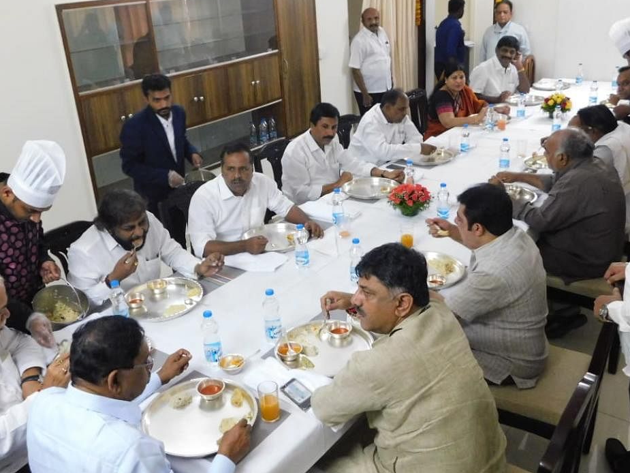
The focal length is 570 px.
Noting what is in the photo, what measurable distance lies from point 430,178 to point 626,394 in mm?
1758

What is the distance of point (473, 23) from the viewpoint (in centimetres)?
918

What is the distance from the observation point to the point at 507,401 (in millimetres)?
2373

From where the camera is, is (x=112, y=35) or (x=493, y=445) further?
(x=112, y=35)

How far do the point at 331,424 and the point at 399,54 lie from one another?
6.85 m

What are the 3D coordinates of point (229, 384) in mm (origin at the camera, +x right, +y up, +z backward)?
(-304, -519, -2015)

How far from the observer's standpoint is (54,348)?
2.28 m

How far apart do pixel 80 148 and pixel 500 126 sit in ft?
11.8

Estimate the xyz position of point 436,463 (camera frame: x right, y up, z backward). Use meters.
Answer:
(0.36, -0.68, -1.75)

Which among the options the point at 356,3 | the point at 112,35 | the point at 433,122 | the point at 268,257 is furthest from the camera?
the point at 356,3

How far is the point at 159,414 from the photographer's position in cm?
192

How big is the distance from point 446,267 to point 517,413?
0.73 m

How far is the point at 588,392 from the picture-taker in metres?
1.71

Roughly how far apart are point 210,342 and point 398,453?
2.58 ft

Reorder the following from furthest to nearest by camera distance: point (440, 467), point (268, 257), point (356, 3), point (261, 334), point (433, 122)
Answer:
point (356, 3)
point (433, 122)
point (268, 257)
point (261, 334)
point (440, 467)

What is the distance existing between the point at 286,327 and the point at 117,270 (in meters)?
0.89

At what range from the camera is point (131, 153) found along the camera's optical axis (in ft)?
13.3

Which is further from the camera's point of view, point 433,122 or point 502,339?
point 433,122

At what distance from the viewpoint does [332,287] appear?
268cm

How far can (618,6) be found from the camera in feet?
22.6

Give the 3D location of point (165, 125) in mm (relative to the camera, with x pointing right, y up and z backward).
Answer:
(-1118, 826, -4154)

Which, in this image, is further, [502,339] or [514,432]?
[514,432]

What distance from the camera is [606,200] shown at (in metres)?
3.12
